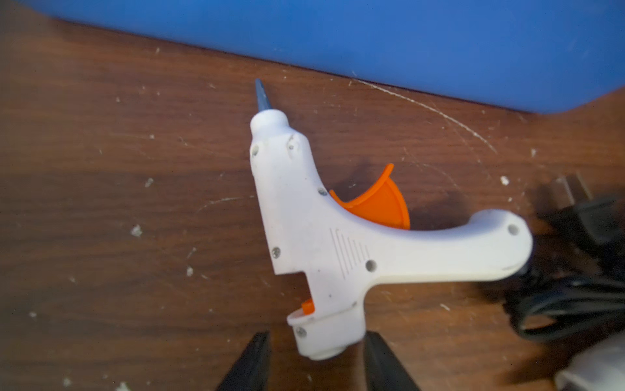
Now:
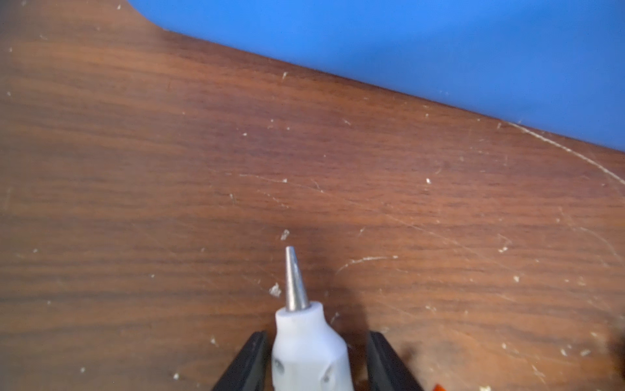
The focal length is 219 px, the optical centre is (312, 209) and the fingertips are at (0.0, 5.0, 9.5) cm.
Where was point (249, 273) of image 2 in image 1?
[113, 217]
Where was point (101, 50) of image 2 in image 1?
out of view
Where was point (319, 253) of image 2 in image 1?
[180, 197]
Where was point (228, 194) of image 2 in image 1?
[97, 150]
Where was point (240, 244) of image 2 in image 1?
[106, 193]
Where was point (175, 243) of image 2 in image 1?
[44, 195]
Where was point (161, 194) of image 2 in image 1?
[34, 153]
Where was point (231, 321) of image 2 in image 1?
[93, 261]
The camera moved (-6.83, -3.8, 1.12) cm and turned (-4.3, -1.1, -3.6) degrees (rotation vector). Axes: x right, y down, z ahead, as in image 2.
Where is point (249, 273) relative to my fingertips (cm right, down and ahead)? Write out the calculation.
Same point in image 1: (113, 217)
Lens distortion: small
With the camera's turn undone = (113, 217) rotated by (4.3, 1.1, 3.6) degrees = (121, 188)
Shift in x = 121 − 249 = -128 px
Pixels from centre = 121 − 312 = -191 px
Depth = (focal length × move right − pixels from centre × move ahead) ÷ shift = (219 × (-6.83) − (-191) × 1.12) ÷ (-128) = (-1495.77 − (-213.92)) ÷ (-128) = -1281.85 ÷ (-128) = 10.0 cm
Right of the camera ≈ -2.9 cm
Down from the camera ≈ 2.7 cm
Offset = (right, down, depth) − fingertips = (-2.9, 2.7, 10.0) − (0.0, 5.0, 9.5) = (-2.9, -2.3, 0.5) cm
Between the fingers? no
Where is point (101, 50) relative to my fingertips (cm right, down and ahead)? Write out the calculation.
Same point in image 1: out of view, so can't triangulate
Depth by eye ≈ 10.8 cm
Right of the camera ≈ -10.4 cm
Down from the camera ≈ -7.4 cm
Offset = (right, down, depth) − fingertips = (-10.4, -7.4, 10.8) − (0.0, 5.0, 9.5) = (-10.4, -12.4, 1.3) cm
Between the fingers? no
